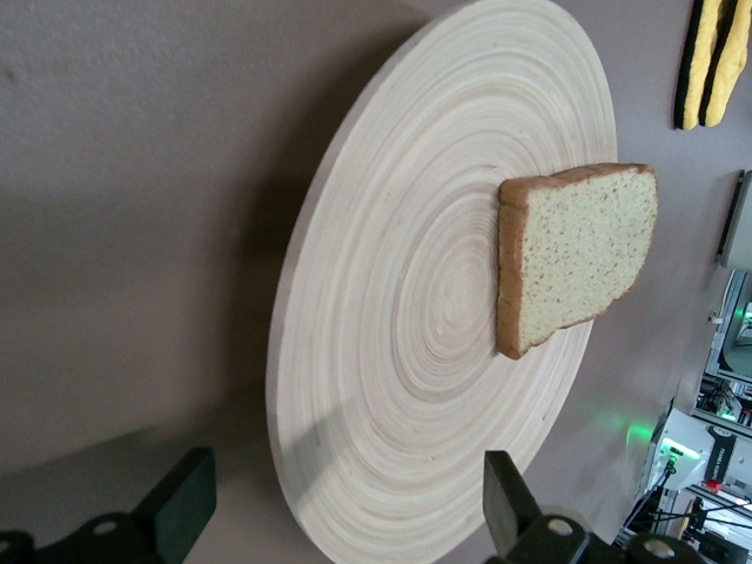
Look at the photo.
The bread seen at <576, 228> — depth? Answer in centimeters.
Answer:
Roughly 28.4 centimetres.
How far should the hand move laterally to line up with the bread seen at <576, 228>? Answer in centimeters.
Answer:
Right: 13.3 centimetres.
Which vertical way does the arm shift, in its camera's picture, to aim straight at the bread seen at <576, 228>?
Answer:
Up.
